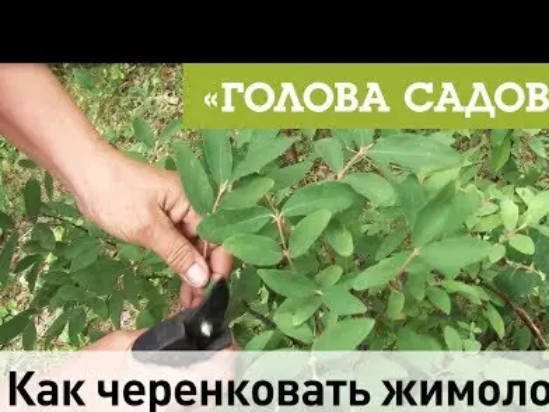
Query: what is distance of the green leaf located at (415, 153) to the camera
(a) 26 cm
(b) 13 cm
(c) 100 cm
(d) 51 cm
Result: c
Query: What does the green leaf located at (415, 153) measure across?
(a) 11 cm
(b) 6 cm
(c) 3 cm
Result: c
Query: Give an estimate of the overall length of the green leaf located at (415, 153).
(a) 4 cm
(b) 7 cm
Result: b
